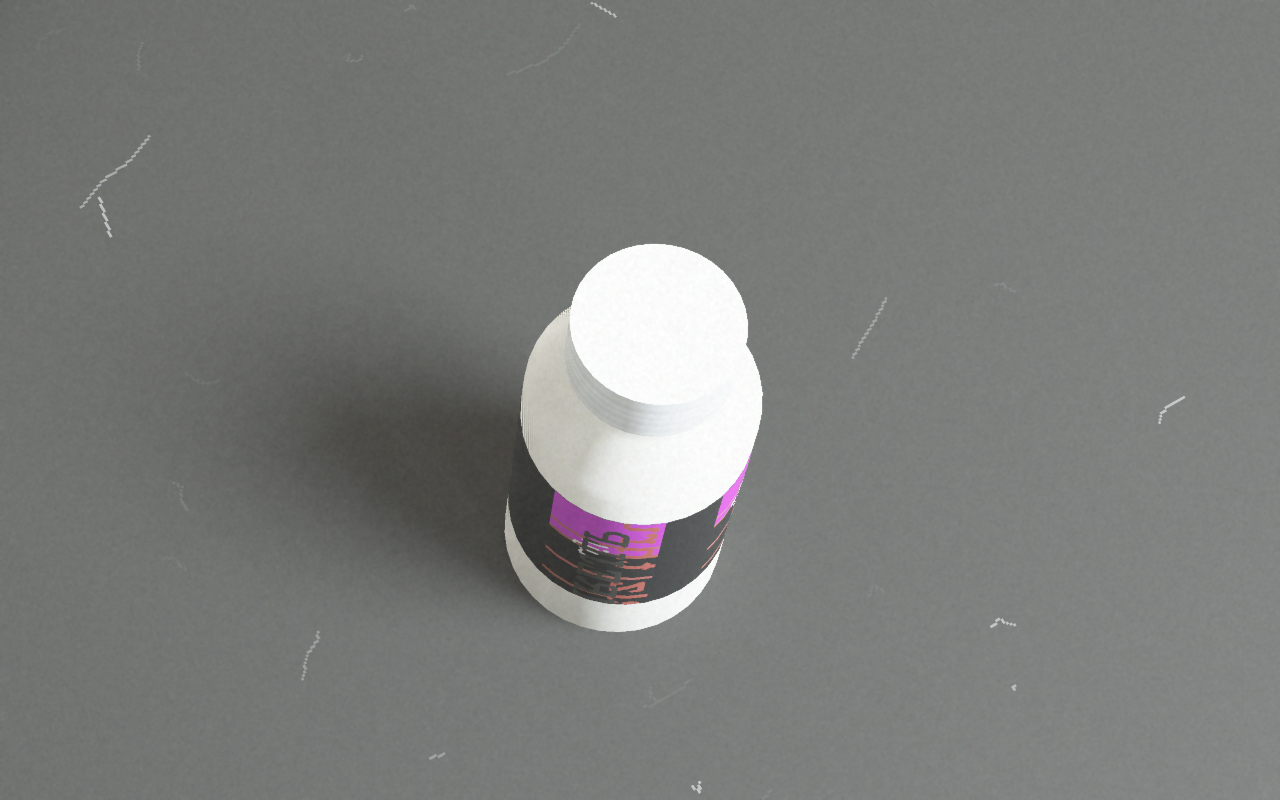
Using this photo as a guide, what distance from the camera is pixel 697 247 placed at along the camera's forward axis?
2.021 feet

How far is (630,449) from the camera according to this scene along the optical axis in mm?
514

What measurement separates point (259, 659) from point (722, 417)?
112mm

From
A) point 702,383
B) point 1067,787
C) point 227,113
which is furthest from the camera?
point 227,113

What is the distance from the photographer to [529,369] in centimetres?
52.9

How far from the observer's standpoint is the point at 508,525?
0.58 meters

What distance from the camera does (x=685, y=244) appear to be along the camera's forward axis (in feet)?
2.02

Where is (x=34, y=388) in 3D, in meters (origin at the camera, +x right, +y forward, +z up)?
(-0.118, 0.590, 0.002)

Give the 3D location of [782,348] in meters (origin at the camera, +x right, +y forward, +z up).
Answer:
(0.029, 0.608, 0.010)

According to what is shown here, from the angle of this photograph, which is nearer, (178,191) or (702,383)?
(702,383)

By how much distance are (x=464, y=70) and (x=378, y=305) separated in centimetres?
5.8

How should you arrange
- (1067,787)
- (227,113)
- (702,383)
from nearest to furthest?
(702,383), (1067,787), (227,113)

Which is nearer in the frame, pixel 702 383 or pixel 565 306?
pixel 702 383

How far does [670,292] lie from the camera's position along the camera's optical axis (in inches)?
20.00

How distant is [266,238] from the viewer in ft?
1.99

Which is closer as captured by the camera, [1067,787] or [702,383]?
[702,383]

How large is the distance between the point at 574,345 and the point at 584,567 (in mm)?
64

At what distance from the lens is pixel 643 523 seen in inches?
20.86

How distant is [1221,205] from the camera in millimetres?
632

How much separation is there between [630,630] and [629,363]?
3.66 inches

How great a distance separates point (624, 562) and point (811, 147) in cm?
12.2

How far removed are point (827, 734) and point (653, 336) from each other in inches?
4.25

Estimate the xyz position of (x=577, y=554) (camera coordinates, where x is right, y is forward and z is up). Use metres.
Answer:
(-0.011, 0.549, -0.028)
